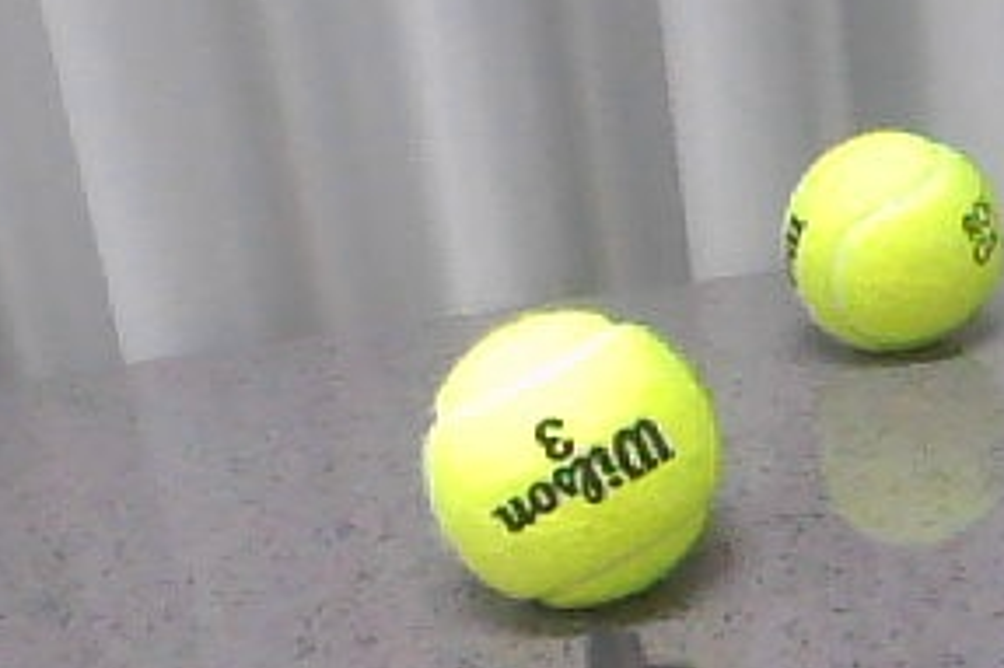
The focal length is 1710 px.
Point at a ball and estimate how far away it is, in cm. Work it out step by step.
Location: (568, 438)
Endpoints: (433, 421), (713, 498)
Size in the image = √((713 - 433)² + (498 - 421)²) = 290 px
Actual size ≈ 6.5 cm
Depth = focal length · actual size / size in the image = 1710 · 6.5 / 290 = 38.3 cm
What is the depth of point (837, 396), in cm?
51.6
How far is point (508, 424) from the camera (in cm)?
37.2
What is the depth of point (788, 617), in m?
0.378
